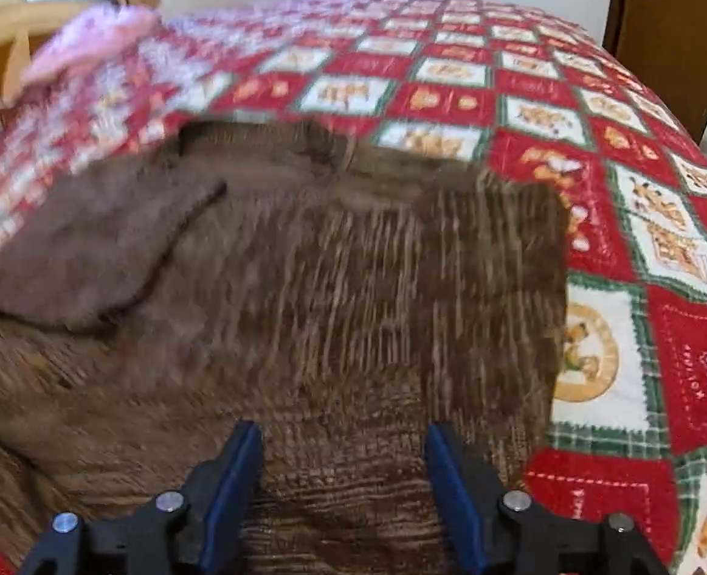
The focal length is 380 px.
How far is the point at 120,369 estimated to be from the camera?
0.144 meters

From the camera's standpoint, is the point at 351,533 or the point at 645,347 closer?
the point at 351,533

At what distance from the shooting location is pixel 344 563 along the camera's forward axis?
0.314 feet

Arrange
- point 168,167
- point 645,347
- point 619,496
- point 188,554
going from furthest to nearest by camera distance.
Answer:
point 168,167, point 645,347, point 619,496, point 188,554

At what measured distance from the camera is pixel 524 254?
0.164m

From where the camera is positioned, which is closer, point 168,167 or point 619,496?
point 619,496

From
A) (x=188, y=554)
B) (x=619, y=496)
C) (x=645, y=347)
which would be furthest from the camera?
(x=645, y=347)

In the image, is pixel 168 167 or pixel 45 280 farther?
pixel 168 167

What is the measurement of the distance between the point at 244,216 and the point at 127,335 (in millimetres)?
87

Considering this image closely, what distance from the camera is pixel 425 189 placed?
7.80 inches

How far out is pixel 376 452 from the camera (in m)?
0.117

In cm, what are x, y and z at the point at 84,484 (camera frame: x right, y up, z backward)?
(-11.2, -7.8, -10.9)

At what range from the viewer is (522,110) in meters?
0.271

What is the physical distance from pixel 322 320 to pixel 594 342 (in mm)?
118

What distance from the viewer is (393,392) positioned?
0.428 feet

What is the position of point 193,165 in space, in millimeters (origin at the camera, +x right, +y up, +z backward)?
(-109, 87, -233)

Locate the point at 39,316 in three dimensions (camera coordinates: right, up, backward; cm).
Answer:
(-18.5, -1.0, -16.3)

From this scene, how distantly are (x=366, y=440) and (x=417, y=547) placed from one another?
0.041 meters

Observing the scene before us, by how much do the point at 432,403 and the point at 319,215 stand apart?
0.108m

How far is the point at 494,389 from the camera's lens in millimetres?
127

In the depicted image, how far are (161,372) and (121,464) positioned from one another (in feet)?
0.143

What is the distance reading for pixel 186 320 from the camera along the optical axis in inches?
6.17

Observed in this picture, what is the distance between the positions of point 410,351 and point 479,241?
2.69 inches
